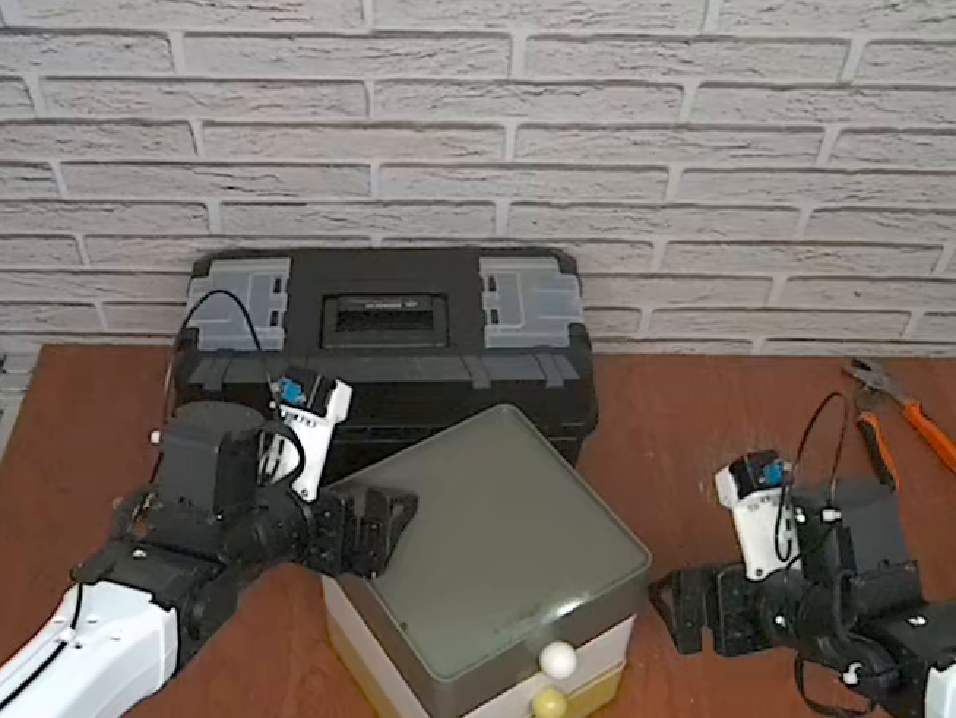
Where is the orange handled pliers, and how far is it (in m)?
(869, 407), 1.197 m
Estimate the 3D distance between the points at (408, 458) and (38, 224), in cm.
53.7
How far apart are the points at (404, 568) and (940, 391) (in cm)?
74.6
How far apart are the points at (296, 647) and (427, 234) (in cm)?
45.6
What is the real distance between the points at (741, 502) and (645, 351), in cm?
47.5
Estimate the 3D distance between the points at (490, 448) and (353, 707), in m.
0.276
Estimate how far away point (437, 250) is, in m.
1.119
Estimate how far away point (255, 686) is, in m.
0.977
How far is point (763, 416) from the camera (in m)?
1.191
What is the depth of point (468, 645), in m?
0.761
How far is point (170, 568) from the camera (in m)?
0.634
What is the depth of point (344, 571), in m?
0.770
